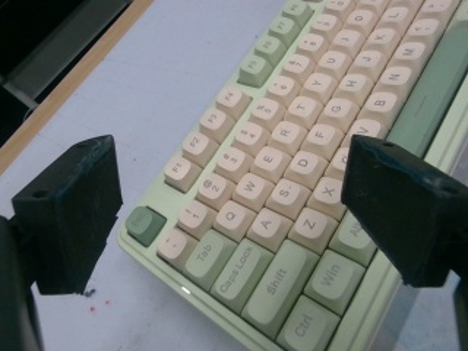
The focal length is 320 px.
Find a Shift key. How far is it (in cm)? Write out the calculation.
Pixel: (272, 302)
Edges: (257, 326), (302, 247)
Span in pixels = sqrt((302 - 257)^2 + (326 - 247)^2) = 91 px
Physical span: about 3.9 cm
Depth = focal length * physical span / span in pixels = 320 * 3.9 / 91 = 13.7 cm
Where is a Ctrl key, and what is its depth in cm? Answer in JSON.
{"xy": [309, 329], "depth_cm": 12.6}
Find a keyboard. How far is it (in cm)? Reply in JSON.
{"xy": [378, 69], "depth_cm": 17.8}
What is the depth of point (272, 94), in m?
0.193
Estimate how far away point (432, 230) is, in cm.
7.2
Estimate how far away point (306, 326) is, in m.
0.127
